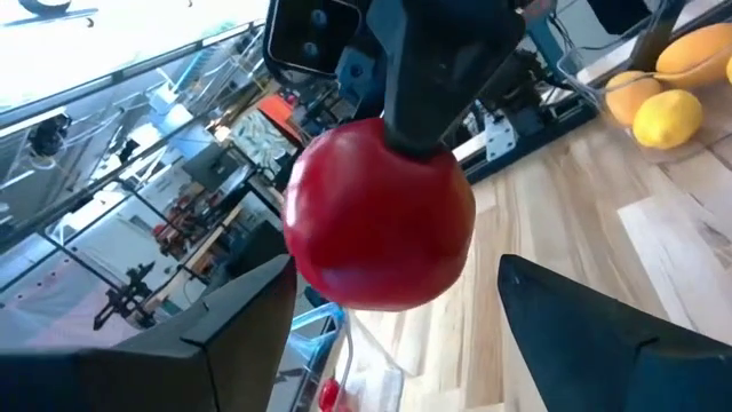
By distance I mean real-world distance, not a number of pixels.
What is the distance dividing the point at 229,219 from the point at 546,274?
4267 mm

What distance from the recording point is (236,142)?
4.660 meters

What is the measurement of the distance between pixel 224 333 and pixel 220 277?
388.6 cm

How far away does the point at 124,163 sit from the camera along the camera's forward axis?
4328 mm

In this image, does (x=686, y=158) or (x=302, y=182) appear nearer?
(x=302, y=182)

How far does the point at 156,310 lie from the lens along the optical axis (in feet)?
10.649

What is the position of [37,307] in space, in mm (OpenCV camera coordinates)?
(-3262, 968, 3608)

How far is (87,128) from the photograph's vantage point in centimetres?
424.6

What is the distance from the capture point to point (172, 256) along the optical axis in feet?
12.520

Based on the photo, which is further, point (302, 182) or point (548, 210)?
point (548, 210)

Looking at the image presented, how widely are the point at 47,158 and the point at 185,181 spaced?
1.391 meters

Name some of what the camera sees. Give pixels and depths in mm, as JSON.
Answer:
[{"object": "tomato", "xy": [378, 218], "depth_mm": 112}]

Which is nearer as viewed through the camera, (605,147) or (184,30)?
(605,147)

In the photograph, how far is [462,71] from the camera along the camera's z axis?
129mm

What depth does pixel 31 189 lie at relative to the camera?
3857 mm

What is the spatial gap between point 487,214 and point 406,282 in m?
0.427

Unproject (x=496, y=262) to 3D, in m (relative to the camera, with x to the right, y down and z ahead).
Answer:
(0.151, 0.063, 0.433)

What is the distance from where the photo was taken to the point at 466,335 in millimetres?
383
